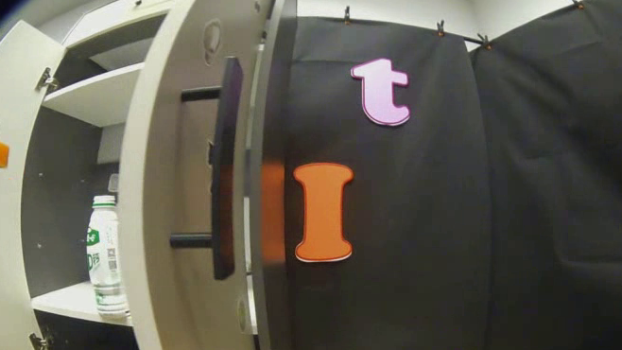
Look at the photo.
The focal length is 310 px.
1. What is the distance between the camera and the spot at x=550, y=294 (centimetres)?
It's roughly 62.0 cm from the lens.
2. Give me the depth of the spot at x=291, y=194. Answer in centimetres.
It's about 86.6 cm away.
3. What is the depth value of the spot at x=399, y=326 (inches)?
Close to 31.2 in.
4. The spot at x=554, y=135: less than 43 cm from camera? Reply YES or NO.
NO
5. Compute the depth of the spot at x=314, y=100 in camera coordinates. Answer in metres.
It's 0.962 m away.
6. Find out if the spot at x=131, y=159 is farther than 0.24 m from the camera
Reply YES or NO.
NO
